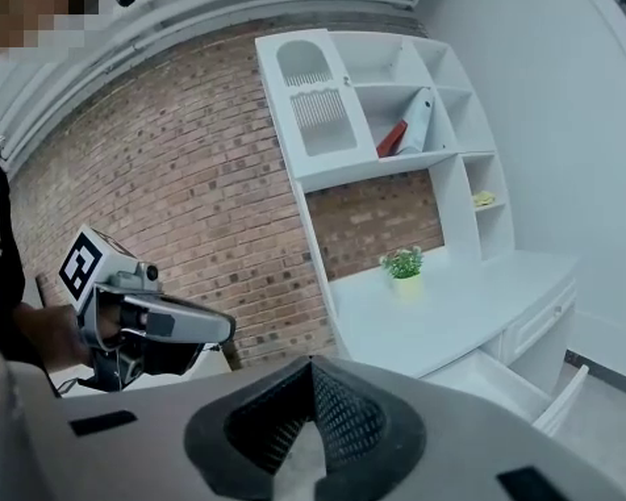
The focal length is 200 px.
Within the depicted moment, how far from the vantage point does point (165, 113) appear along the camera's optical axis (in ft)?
2.733

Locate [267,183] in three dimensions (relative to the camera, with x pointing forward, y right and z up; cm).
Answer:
(92.5, -21.8, 32.5)

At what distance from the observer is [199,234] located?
2.979 ft

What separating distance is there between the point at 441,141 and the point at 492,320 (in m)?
0.764

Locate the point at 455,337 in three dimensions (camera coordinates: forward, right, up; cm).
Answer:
(39.0, 34.4, -20.5)

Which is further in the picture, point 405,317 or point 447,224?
point 447,224

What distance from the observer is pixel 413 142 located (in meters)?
0.672

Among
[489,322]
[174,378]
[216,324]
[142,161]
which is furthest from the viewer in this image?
[142,161]

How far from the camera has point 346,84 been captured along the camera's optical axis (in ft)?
2.002

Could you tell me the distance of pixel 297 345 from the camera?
99.0 cm

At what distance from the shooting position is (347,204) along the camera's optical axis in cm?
96.6

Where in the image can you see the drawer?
[516,387]

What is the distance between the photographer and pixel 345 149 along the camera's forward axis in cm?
63.2

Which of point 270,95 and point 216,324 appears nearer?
point 216,324

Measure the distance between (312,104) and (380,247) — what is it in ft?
2.360

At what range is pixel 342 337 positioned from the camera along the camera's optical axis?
556 millimetres

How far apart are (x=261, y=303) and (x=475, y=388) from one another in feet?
3.041

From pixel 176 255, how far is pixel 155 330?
94.2 centimetres
